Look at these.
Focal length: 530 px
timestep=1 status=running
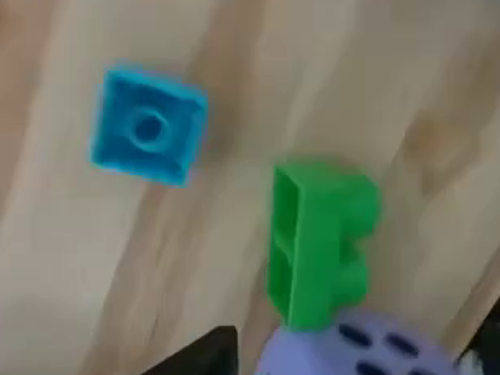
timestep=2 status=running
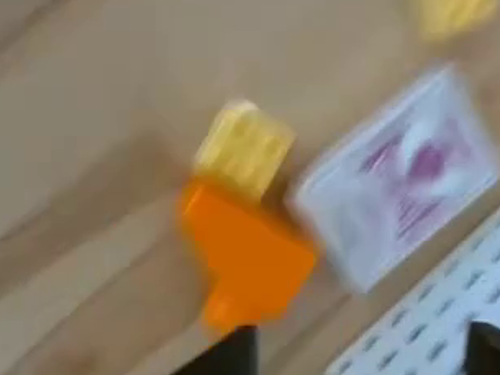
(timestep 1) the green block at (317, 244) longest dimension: 6.8 centimetres
